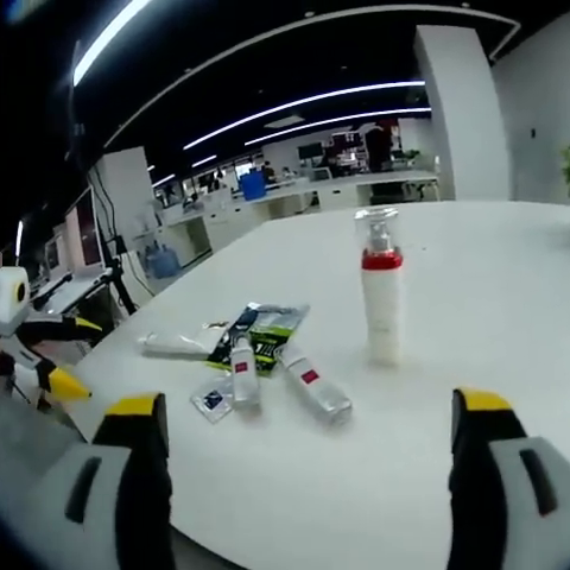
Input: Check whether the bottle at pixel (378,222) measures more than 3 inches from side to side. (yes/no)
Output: No.
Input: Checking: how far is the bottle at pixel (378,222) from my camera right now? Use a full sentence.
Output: The distance between the lens and the bottle at pixel (378,222) is 8.1 inches.
